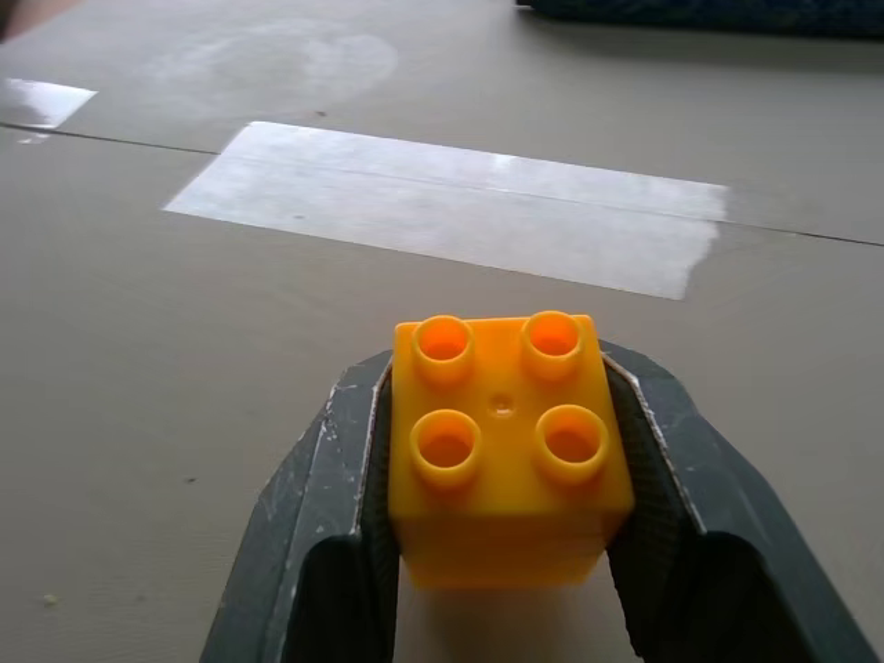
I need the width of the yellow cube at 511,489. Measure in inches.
1.2 inches.

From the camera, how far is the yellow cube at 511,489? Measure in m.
0.070 metres.

